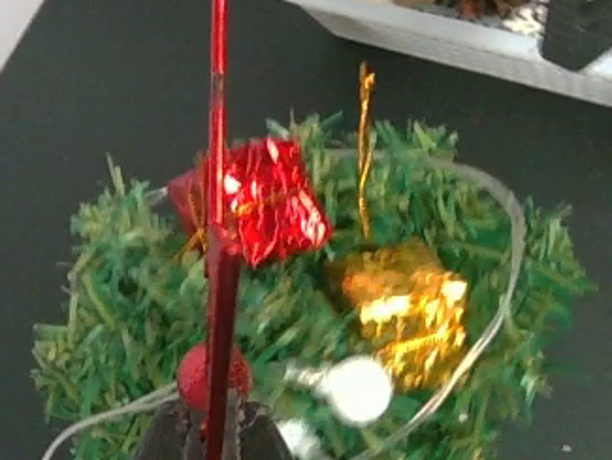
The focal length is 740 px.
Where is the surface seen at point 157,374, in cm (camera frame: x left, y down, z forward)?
(4.3, 4.1, 21.3)

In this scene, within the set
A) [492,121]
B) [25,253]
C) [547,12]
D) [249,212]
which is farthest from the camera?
[25,253]

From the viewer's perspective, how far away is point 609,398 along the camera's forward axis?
43.1 cm

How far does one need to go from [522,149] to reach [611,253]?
8.3 centimetres

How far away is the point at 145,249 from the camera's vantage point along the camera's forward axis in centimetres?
23.1

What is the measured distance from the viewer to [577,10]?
0.810ft

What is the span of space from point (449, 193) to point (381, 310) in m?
0.057

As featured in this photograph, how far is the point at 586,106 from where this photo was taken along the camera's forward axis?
49.1 centimetres

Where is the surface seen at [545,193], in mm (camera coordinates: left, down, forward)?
(-146, -23, 478)

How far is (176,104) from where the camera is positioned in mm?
571

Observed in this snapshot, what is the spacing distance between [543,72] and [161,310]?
33.3cm

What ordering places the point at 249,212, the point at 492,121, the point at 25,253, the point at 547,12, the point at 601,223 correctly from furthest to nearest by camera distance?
the point at 25,253 > the point at 492,121 > the point at 601,223 > the point at 547,12 > the point at 249,212

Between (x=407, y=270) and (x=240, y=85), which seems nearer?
(x=407, y=270)

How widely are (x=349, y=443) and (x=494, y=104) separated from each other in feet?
1.117

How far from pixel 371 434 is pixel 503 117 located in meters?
0.334

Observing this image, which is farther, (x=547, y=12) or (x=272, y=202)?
(x=547, y=12)

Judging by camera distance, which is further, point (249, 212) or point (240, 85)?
point (240, 85)

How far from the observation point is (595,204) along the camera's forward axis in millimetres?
469

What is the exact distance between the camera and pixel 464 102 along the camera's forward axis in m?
0.512

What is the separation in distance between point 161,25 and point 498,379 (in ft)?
1.525

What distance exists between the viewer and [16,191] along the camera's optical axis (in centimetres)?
58.1

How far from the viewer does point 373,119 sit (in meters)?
0.524

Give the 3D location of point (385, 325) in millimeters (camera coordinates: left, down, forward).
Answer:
(-21, 26, 213)
